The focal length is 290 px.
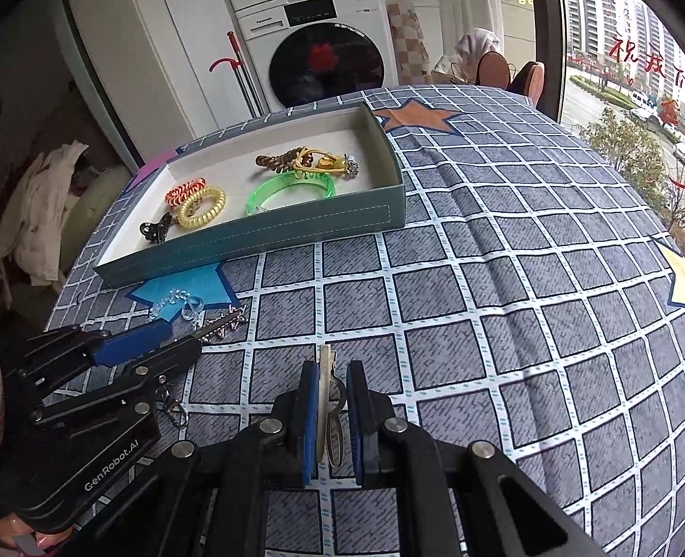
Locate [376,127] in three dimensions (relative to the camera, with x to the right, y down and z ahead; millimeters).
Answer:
(35, -154, 263)

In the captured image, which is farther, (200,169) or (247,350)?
(200,169)

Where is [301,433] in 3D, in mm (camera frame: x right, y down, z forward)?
(-11, 41, 69)

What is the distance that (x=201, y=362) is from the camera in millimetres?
159

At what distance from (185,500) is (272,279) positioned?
0.515 feet

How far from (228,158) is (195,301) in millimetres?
243

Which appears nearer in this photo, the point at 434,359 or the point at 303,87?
the point at 434,359

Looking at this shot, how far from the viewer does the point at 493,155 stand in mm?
250

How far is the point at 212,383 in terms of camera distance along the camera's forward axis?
0.149 metres

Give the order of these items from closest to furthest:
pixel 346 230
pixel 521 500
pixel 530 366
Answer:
pixel 521 500 → pixel 530 366 → pixel 346 230

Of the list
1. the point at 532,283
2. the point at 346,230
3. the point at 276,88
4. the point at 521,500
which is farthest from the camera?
the point at 276,88

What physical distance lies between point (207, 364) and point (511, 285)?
192 mm

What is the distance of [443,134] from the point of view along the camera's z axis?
292mm

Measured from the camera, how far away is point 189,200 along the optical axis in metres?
0.261

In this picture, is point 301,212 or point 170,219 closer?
point 301,212

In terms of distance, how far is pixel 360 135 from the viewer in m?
0.310

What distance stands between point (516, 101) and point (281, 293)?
499mm

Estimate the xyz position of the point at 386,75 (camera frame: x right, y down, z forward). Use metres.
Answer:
(0.208, -0.920, 1.058)

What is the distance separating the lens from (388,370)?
13.8 cm

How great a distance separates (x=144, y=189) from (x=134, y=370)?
0.287m

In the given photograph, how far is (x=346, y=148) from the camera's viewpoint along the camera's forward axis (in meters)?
0.293

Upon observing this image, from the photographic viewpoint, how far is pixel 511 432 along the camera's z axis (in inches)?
4.09

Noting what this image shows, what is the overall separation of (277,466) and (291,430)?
1.2 cm
